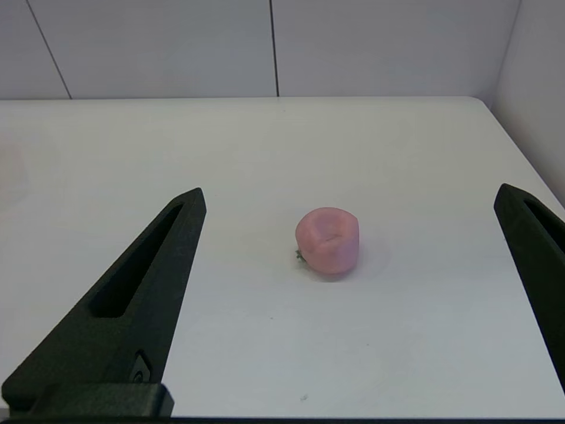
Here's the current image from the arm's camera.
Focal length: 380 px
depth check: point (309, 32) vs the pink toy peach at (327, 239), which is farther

Point (309, 32) is deeper.

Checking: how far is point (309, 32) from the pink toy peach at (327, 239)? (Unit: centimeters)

44.1cm

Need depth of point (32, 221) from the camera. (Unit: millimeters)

Roughly 482mm.

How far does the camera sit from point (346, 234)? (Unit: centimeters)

About 34.4cm from the camera.

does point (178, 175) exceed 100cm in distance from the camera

no

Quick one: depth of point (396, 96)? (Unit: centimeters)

Depth: 68.2cm.

